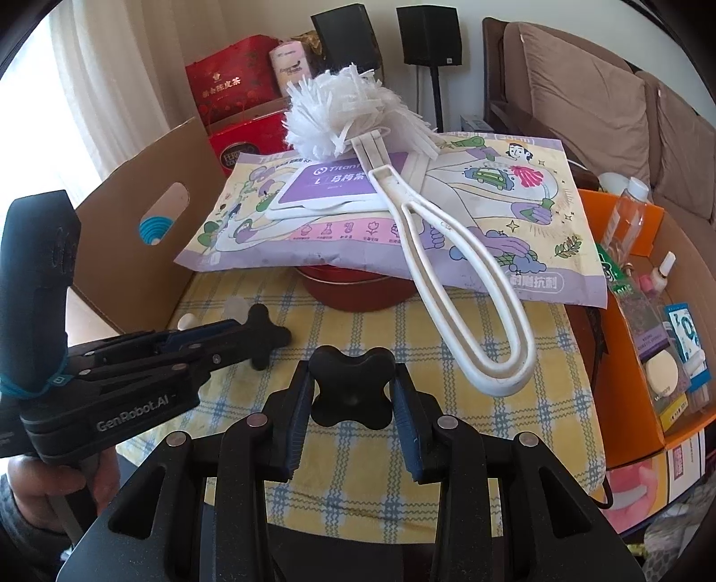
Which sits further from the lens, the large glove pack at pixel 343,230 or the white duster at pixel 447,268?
large glove pack
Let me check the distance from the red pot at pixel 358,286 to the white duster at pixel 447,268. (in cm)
6
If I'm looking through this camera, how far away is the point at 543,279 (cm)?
11
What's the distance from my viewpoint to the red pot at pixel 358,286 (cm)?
17
